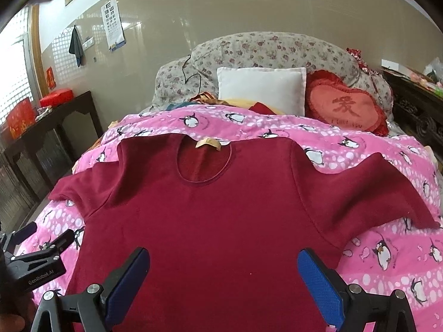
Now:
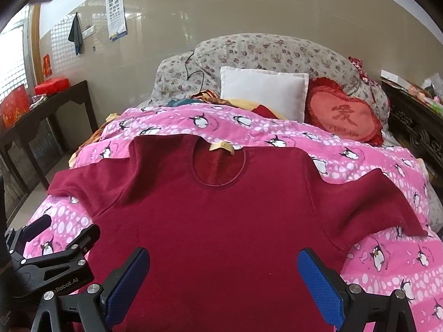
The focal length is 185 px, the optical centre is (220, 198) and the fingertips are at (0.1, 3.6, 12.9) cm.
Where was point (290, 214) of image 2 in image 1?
[275, 207]
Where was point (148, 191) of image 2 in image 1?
[135, 191]
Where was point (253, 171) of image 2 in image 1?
[238, 165]
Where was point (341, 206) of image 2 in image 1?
[335, 197]
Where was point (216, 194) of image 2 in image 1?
[200, 190]
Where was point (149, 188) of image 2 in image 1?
[136, 188]
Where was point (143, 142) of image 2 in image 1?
[129, 143]
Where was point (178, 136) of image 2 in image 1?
[164, 135]
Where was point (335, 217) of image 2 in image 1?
[328, 209]
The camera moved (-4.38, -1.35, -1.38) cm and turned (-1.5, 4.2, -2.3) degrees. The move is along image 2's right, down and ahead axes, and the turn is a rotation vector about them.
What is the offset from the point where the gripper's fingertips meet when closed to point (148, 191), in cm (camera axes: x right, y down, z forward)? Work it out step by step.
Match in image 1: (135, 191)
Lens distortion: too large to triangulate
Estimated depth ~ 28.9 cm
Right of the camera ~ -11.8 cm
Down from the camera ~ -1.1 cm
From the fingertips = (right, down, depth) - fingertips = (-11.8, -1.1, 28.9) - (0.1, 3.6, 12.9) = (-11.9, -4.7, 16.0) cm
Between the fingers? no
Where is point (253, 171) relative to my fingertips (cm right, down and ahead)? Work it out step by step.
Match in image 1: (238, 165)
Lens distortion: small
Corrected for the turn = (238, 165) rotated by (1.5, -4.2, 2.3) degrees = (226, 161)
Disparity in x = 226 - 253 = -27 px
Pixels from centre = 226 - 220 = 6 px
Depth = (focal length * move right - pixels from centre * move ahead) / disparity = (185 * (-4.38) - 6 * (-1.38)) / (-27) = (-810.3 - (-8.28)) / (-27) = -802.02 / (-27) = 29.7 cm
Right of the camera = (x - centre x) * depth / focal length = (253 - 220) * 29.7 / 185 = 5.3 cm
Down from the camera = (y - centre y) * depth / focal length = (171 - 198) * 29.7 / 185 = -4.3 cm
From the fingertips = (right, down, depth) - fingertips = (5.3, -4.3, 29.7) - (0.1, 3.6, 12.9) = (5.2, -7.9, 16.8) cm
Between the fingers? no
